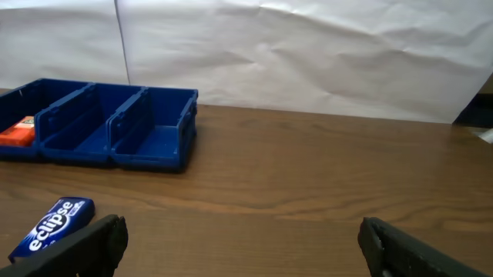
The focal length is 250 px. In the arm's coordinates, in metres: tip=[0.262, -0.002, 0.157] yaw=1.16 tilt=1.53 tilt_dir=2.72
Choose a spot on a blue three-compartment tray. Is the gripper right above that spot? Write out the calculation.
Blue three-compartment tray: pixel (119, 111)
Where the gripper would land: below the image
Error right in the image ~ -0.184 m
Error up in the image ~ 0.264 m
Image right, in the arm's axes = (cos(yaw), sin(yaw)) = (cos(1.16), sin(1.16)) = (0.399, 0.917)
Image up, in the arm's axes = (-sin(yaw), cos(yaw)) = (-0.917, 0.399)
Move = error right * image right + error up * image up = -0.184 * (0.399, 0.917) + 0.264 * (-0.917, 0.399) = (-0.316, -0.063) m
New position = tip + move = (0.262, -0.002) + (-0.316, -0.063) = (-0.054, -0.065) m
Length of the move = sqrt((-0.316)**2 + (-0.063)**2) = 0.322 m
Lined up (within 0.02 m)? 0.322 >= 0.02, so no
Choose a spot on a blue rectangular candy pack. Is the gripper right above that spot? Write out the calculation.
Blue rectangular candy pack: pixel (67, 218)
Where the gripper would land: below the image
Error right in the image ~ -0.183 m
Error up in the image ~ 0.114 m
Image right, in the arm's axes = (cos(yaw), sin(yaw)) = (cos(1.16), sin(1.16)) = (0.399, 0.917)
Image up, in the arm's axes = (-sin(yaw), cos(yaw)) = (-0.917, 0.399)
Move = error right * image right + error up * image up = -0.183 * (0.399, 0.917) + 0.114 * (-0.917, 0.399) = (-0.178, -0.122) m
New position = tip + move = (0.262, -0.002) + (-0.178, -0.122) = (0.084, -0.124) m
Length of the move = sqrt((-0.178)**2 + (-0.122)**2) = 0.216 m
Lined up (within 0.02 m)? 0.216 >= 0.02, so no
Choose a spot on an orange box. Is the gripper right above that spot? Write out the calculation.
Orange box: pixel (18, 135)
Where the gripper would land: below the image
Error right in the image ~ -0.326 m
Error up in the image ~ 0.240 m
Image right, in the arm's axes = (cos(yaw), sin(yaw)) = (cos(1.16), sin(1.16)) = (0.399, 0.917)
Image up, in the arm's axes = (-sin(yaw), cos(yaw)) = (-0.917, 0.399)
Move = error right * image right + error up * image up = -0.326 * (0.399, 0.917) + 0.240 * (-0.917, 0.399) = (-0.350, -0.203) m
New position = tip + move = (0.262, -0.002) + (-0.350, -0.203) = (-0.088, -0.205) m
Length of the move = sqrt((-0.350)**2 + (-0.203)**2) = 0.405 m
Lined up (within 0.02 m)? 0.405 >= 0.02, so no
